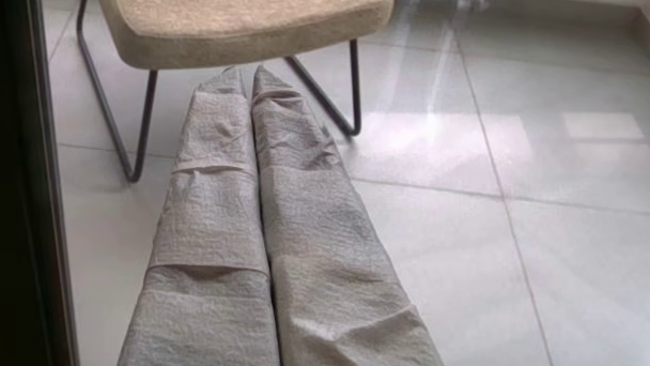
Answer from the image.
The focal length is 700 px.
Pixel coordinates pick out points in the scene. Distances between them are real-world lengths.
the spot at pixel (211, 1) distance from the spot at pixel (529, 130): 0.90 m
dist the spot at pixel (130, 87) to the spot at pixel (582, 188): 1.10 m
the spot at pixel (81, 323) depth (from camera): 1.29 m
viewer distance to the spot at pixel (211, 1): 1.42 m
